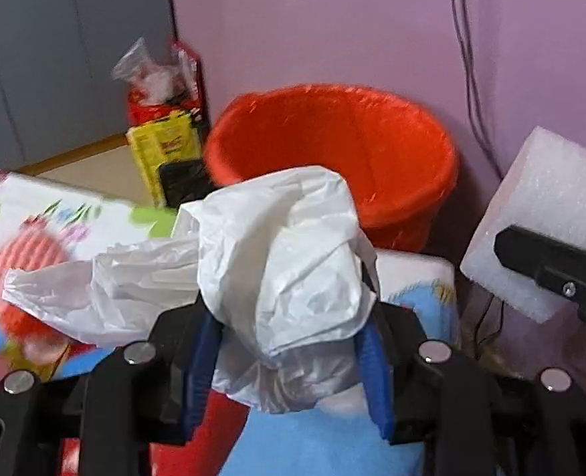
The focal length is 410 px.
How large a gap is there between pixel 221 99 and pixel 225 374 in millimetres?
1308

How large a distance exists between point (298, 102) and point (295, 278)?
1.474 ft

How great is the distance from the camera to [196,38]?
1347 mm

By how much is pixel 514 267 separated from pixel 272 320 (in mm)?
104

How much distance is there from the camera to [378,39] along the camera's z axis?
1.691 feet

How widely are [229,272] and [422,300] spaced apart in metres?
0.23

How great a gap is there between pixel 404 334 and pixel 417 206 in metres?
0.27

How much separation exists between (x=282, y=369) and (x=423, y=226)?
292 millimetres

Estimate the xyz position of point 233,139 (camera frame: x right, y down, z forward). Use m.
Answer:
(-0.065, -0.108, 0.440)

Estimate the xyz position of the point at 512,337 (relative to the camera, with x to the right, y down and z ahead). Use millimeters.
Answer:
(298, 146, 498)

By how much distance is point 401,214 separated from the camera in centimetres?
33.7

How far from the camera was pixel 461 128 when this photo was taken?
0.45 meters

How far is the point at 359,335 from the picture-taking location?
3.82 inches

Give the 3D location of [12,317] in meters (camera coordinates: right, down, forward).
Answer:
(-0.194, 0.064, 0.237)

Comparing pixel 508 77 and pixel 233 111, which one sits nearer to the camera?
pixel 508 77

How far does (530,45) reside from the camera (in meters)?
0.32

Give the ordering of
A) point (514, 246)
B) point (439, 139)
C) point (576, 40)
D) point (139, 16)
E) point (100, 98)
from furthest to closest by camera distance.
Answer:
point (100, 98), point (139, 16), point (439, 139), point (576, 40), point (514, 246)

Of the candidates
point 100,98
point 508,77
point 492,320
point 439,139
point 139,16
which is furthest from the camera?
point 100,98

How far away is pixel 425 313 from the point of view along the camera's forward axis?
28.5 centimetres

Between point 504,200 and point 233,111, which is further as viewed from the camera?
point 233,111

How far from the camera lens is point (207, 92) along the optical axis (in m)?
1.43

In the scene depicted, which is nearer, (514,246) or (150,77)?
(514,246)

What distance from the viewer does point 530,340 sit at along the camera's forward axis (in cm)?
46.7
